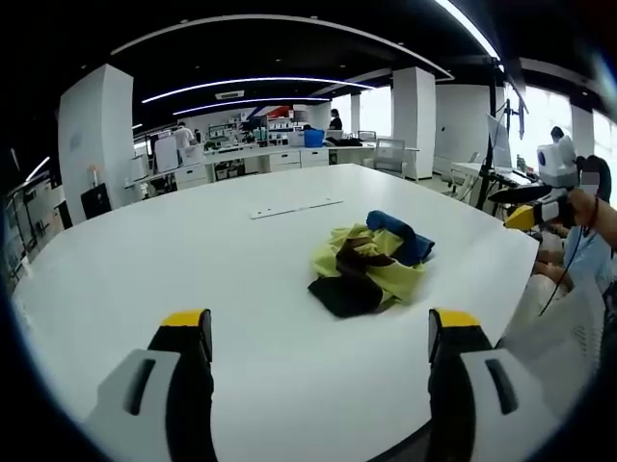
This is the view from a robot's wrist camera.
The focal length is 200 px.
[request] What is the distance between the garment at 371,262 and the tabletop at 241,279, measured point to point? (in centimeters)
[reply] 21.6 cm
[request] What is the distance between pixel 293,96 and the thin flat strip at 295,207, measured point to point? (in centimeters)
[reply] 701.8 cm
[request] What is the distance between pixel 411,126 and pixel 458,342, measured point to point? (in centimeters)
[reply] 472.4 cm
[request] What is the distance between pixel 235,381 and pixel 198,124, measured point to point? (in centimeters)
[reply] 748.9 cm
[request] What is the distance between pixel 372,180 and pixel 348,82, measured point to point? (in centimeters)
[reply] 577.8 cm
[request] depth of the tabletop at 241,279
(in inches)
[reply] 12.8 in
